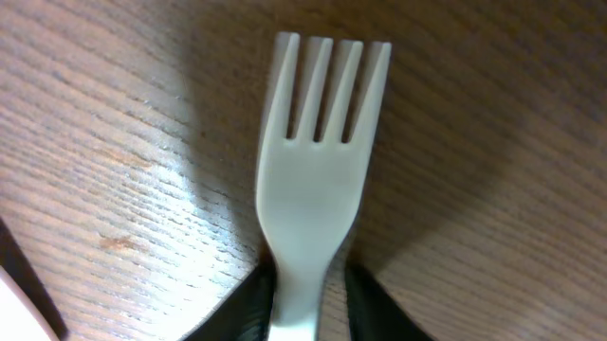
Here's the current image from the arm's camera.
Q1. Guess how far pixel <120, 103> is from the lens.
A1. 7 centimetres

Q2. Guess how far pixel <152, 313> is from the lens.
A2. 11 centimetres

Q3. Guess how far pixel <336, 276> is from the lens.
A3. 10 centimetres

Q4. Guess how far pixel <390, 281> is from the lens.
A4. 10 centimetres

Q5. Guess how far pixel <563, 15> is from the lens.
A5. 6 centimetres

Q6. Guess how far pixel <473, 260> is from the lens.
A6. 10 centimetres

